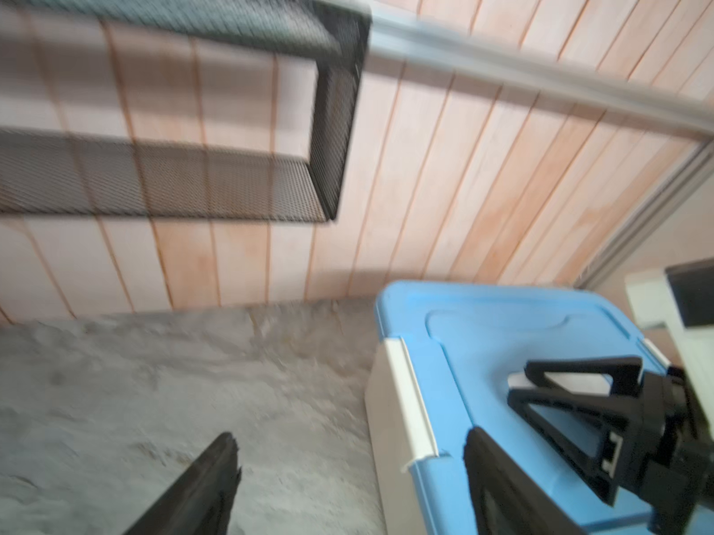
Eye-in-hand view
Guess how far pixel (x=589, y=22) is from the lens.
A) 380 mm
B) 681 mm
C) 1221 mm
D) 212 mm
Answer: A
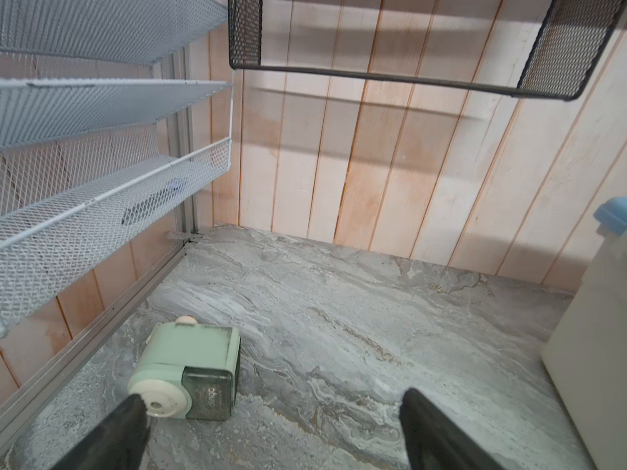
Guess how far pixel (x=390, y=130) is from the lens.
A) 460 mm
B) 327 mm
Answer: A
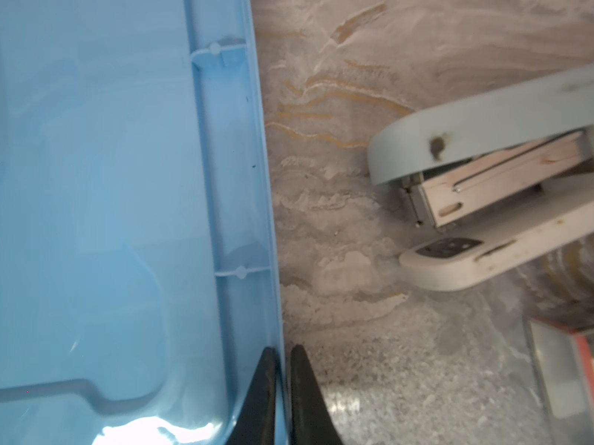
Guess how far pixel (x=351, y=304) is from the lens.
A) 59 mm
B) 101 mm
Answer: B
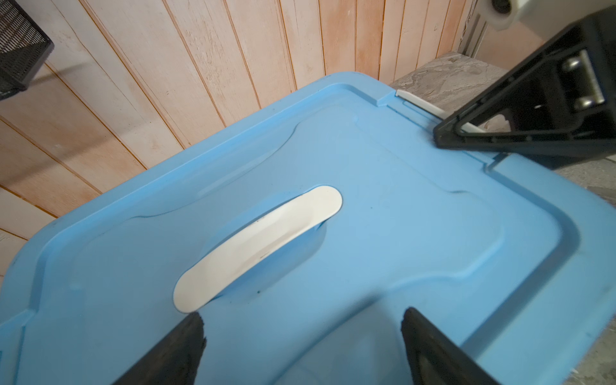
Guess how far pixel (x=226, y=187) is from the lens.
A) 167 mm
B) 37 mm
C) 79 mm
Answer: A
